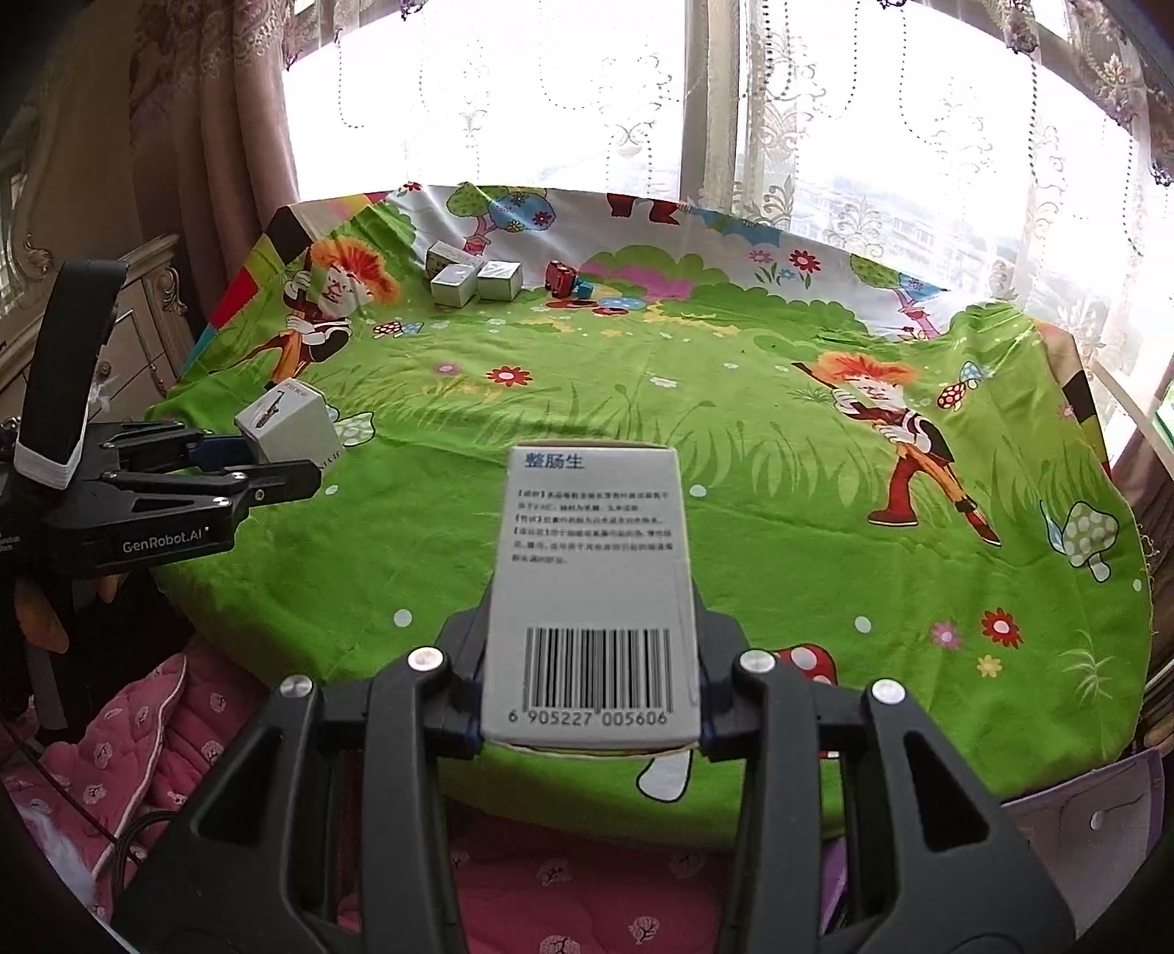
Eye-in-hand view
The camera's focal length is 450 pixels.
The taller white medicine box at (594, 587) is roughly 4.0 centimetres across.
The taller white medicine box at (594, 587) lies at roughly 8.5 centimetres from the camera.
